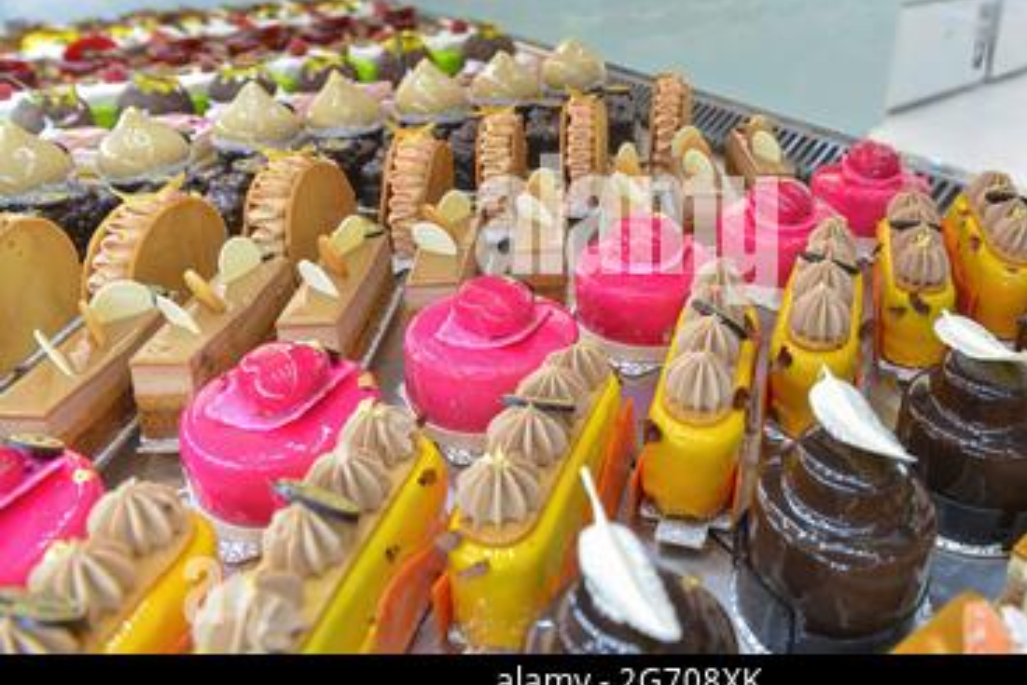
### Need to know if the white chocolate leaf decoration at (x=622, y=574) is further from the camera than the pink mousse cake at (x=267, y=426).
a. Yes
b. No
b

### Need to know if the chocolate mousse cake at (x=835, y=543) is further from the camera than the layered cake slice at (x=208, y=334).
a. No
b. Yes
a

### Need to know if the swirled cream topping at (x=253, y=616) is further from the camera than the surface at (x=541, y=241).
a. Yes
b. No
b

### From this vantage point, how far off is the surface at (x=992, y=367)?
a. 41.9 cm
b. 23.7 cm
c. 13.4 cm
a

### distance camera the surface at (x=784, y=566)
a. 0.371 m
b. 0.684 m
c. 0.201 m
a

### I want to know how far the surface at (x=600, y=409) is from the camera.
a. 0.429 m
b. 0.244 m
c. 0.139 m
a

